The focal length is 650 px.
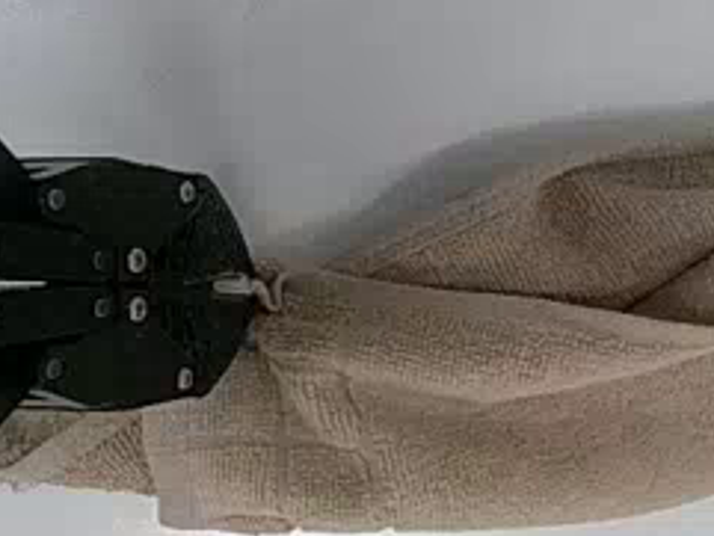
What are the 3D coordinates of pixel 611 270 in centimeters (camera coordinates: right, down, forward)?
(9.2, 0.1, 22.1)

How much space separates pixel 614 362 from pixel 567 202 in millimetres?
58

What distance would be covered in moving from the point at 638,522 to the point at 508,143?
0.591 ft

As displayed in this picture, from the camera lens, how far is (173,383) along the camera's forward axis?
0.608ft

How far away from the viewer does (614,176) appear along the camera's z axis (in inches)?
8.58

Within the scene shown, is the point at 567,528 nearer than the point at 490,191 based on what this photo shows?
No

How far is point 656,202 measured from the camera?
0.706ft

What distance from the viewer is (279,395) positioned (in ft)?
0.78

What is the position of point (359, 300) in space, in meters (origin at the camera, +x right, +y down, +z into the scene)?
(0.002, 0.011, 0.224)

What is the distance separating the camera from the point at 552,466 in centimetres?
23.6

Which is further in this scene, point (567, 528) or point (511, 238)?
point (567, 528)

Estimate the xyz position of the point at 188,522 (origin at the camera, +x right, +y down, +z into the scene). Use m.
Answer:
(-0.059, 0.091, 0.241)

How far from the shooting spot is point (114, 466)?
23.8 centimetres

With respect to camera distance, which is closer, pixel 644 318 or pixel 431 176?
pixel 644 318

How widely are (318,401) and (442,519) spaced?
0.216ft

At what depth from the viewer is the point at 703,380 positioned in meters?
0.23

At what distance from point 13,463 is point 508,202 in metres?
0.18

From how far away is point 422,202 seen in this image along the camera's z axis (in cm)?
25.0

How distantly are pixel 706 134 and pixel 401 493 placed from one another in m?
0.18

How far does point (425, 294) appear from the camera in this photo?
0.730 feet

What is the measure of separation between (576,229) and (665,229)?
32 millimetres
